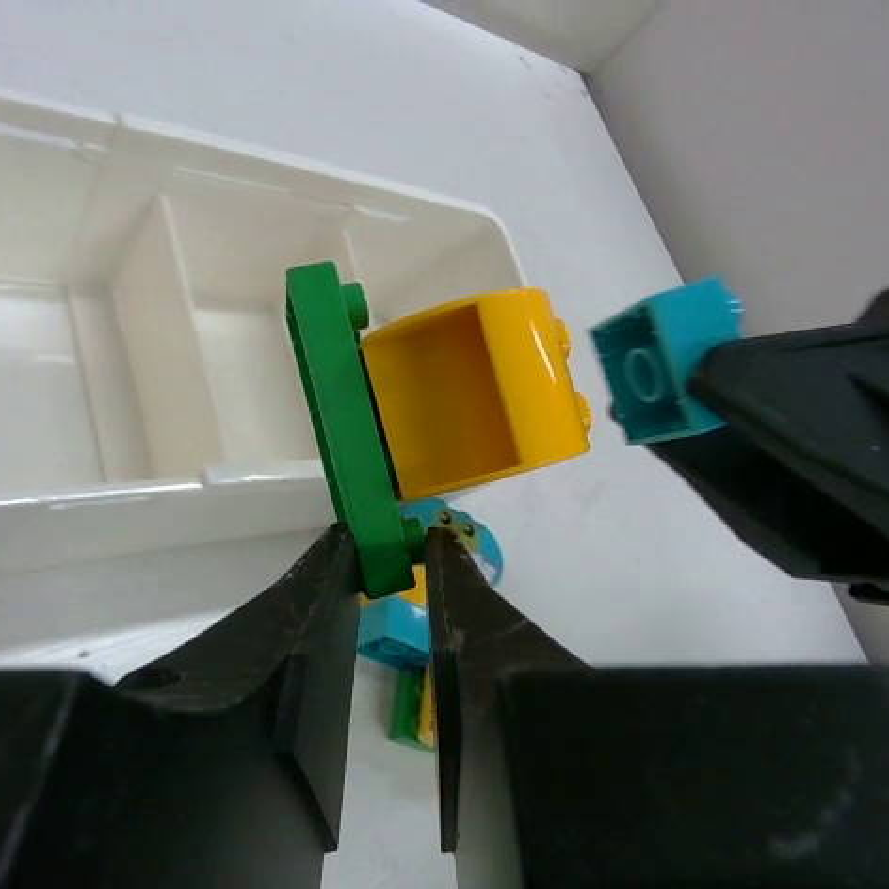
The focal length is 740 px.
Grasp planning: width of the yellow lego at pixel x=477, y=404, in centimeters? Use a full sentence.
The yellow lego at pixel x=477, y=404 is approximately 3.5 cm in width.

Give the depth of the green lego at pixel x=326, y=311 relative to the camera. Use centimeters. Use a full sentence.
The distance from the camera to the green lego at pixel x=326, y=311 is 13.8 cm.

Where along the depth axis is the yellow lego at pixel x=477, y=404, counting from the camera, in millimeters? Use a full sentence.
The depth of the yellow lego at pixel x=477, y=404 is 131 mm.

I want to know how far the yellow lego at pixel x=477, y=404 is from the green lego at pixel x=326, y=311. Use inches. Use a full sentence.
The actual distance between the yellow lego at pixel x=477, y=404 and the green lego at pixel x=326, y=311 is close to 1.3 in.

